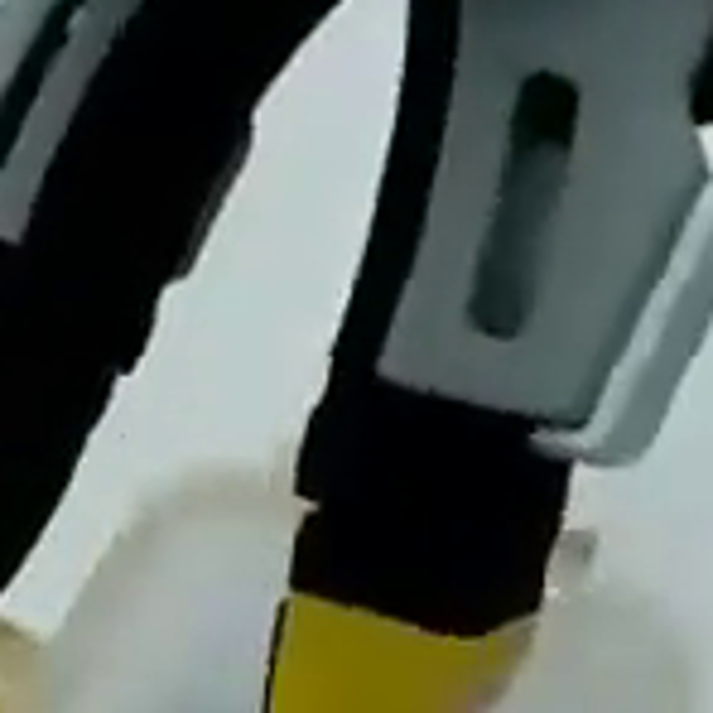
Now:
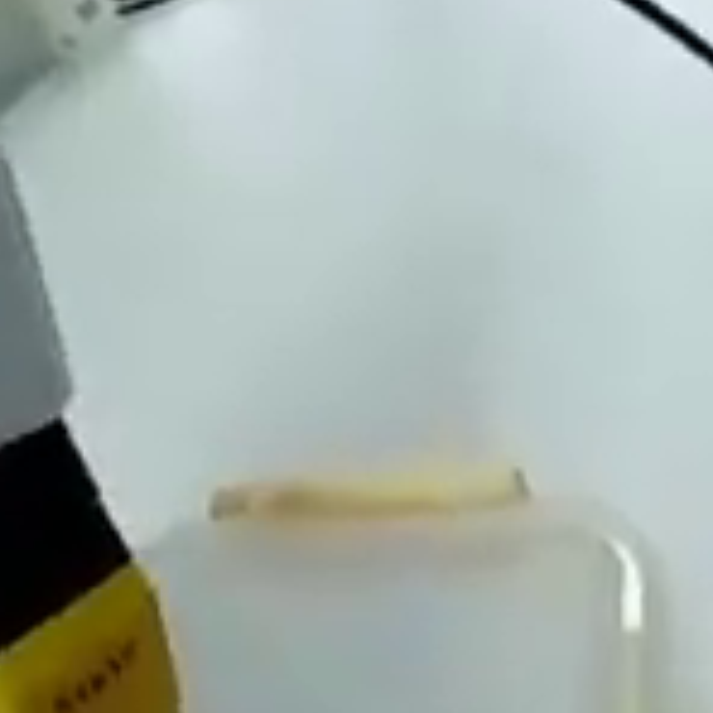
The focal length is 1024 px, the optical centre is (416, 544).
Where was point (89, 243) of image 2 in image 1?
hidden
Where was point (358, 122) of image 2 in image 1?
hidden
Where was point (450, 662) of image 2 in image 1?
hidden
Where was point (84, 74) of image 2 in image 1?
out of view
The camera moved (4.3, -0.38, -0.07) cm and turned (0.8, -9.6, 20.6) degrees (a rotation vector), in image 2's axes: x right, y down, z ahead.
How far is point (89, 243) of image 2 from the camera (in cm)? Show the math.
Match in image 1: hidden, so can't triangulate
Estimated depth ≈ 45.0 cm
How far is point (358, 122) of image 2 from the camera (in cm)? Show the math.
Match in image 1: hidden, so can't triangulate
Estimated depth ≈ 44.5 cm
